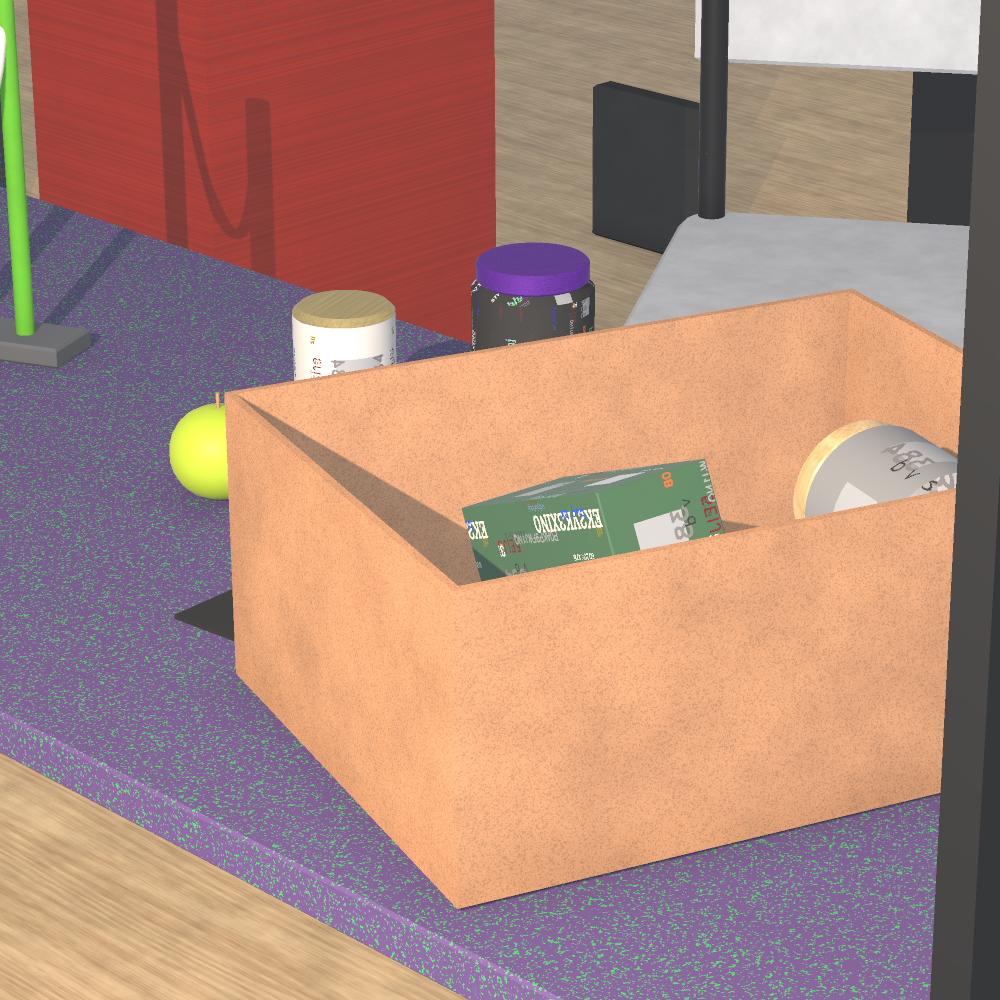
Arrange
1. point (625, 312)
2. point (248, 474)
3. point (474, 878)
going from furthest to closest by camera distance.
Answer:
1. point (625, 312)
2. point (248, 474)
3. point (474, 878)

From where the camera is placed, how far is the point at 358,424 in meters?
1.801

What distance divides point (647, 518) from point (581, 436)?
0.245m

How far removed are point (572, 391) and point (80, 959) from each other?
3.798 ft

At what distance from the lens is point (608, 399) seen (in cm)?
186.7

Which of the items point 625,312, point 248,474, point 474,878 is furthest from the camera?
point 625,312

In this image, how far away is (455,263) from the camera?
10.813 feet

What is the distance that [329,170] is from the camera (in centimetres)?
313.5

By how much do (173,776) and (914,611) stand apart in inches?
15.87

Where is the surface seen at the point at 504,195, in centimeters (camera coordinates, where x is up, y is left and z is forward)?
(46.9, -0.7, 495.5)

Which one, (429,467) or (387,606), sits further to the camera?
(429,467)

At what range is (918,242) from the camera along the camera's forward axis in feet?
10.563

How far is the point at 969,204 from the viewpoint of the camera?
429.9 centimetres

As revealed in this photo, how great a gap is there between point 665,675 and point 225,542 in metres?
0.500

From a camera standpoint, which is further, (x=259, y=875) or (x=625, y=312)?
(x=625, y=312)

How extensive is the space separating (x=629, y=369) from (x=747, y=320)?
0.262 ft

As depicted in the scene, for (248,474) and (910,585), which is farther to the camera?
(248,474)

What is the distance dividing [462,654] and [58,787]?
1673mm

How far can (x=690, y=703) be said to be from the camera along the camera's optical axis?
1.595m

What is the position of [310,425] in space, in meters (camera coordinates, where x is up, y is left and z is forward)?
(0.041, 0.105, 1.788)

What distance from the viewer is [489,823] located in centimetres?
156.7

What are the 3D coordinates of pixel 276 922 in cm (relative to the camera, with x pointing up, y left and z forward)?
(-37.9, 20.1, 288.9)

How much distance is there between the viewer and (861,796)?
166.4 centimetres
